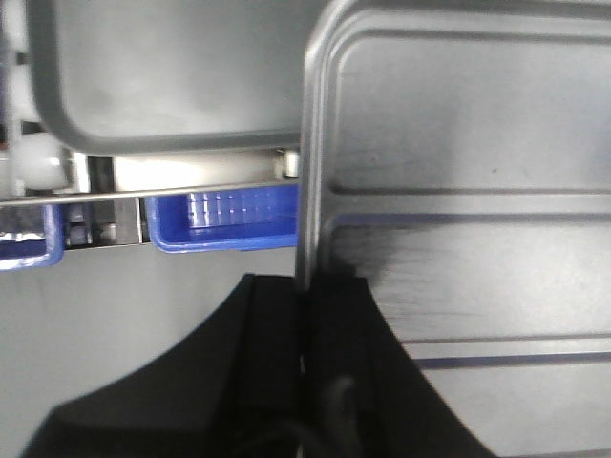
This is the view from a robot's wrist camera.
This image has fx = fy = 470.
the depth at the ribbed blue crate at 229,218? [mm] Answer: roughly 784 mm
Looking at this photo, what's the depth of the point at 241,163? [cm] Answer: roughly 30.4 cm
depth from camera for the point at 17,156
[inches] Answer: roughly 11.4 in
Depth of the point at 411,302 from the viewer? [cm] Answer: roughly 12.7 cm
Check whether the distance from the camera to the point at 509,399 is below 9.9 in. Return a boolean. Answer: true
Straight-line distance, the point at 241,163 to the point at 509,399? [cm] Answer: roughly 20.7 cm
